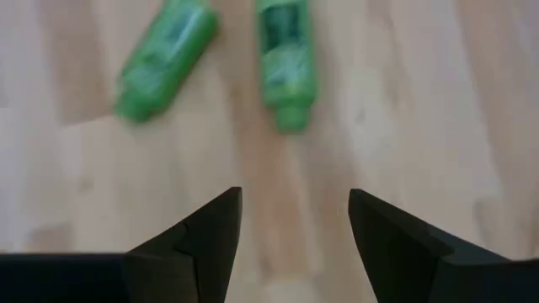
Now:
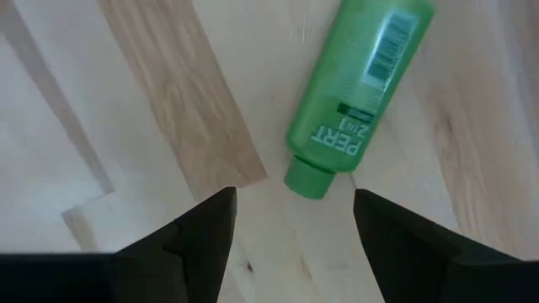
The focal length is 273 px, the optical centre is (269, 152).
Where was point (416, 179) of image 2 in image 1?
[222, 130]
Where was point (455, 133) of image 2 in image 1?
[250, 101]
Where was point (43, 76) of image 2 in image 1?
out of view
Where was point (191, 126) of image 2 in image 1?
[83, 69]
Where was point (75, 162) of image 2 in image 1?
out of view
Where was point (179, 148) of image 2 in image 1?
[70, 83]
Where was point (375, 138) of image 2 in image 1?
[199, 96]
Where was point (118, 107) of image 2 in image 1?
[38, 48]
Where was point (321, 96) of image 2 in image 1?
[150, 49]
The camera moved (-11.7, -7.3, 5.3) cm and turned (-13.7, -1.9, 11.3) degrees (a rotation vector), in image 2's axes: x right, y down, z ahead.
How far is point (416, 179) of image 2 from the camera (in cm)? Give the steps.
Match in image 1: (222, 130)
Lens distortion: small
Without the rotation = (222, 130) rotated by (13.7, 1.9, -11.3) degrees = (219, 72)
Disparity in x = 219 - 416 = -197 px
Pixels from centre = 219 - 269 = -50 px
Depth = (focal length * move right - pixels from centre * move ahead) / disparity = (273 * (-11.7) - (-50) * 5.3) / (-197) = (-3194.1 - (-265)) / (-197) = -2929.1 / (-197) = 14.9 cm
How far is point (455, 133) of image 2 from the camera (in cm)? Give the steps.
Match in image 1: (250, 101)
Lens distortion: small
Without the rotation = (250, 101) rotated by (13.7, 1.9, -11.3) degrees = (241, 34)
Disparity in x = 241 - 455 = -214 px
Pixels from centre = 241 - 269 = -28 px
Depth = (focal length * move right - pixels from centre * move ahead) / disparity = (273 * (-11.7) - (-28) * 5.3) / (-214) = (-3194.1 - (-148.4)) / (-214) = -3045.7 / (-214) = 14.2 cm
